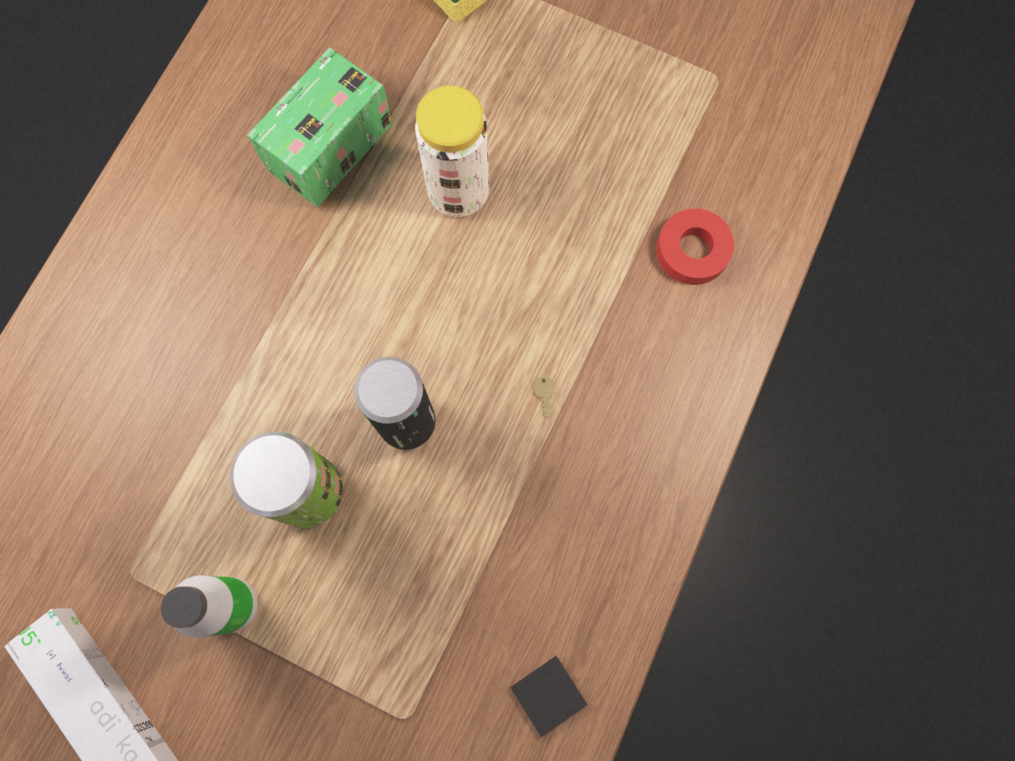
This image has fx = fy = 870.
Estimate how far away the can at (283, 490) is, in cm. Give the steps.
Real size ≈ 6.3 cm
Edge pixels: (274, 519), (300, 440)
Size in pixels = √((300 − 274)² + (519 − 440)²) = 83 px
Depth = focal length × real size / size in pixels = 870 × 6.3 / 83 = 66.0 cm
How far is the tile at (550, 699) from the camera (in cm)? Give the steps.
Real size ≈ 4.7 cm
Edge pixels: (533, 672), (564, 720)
Size in pixels = √((564 − 533)² + (720 − 672)²) = 57 px
Depth = focal length × real size / size in pixels = 870 × 4.7 / 57 = 71.7 cm
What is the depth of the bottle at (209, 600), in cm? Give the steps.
Real size ≈ 4.4 cm
Edge pixels: (209, 576), (209, 635)
Size in pixels = 635 − 576 = 59 px
Depth = focal length × real size / size in pixels = 870 × 4.4 / 59 = 64.9 cm
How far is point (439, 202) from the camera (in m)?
0.818
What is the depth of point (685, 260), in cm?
81.7
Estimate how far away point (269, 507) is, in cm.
65.6
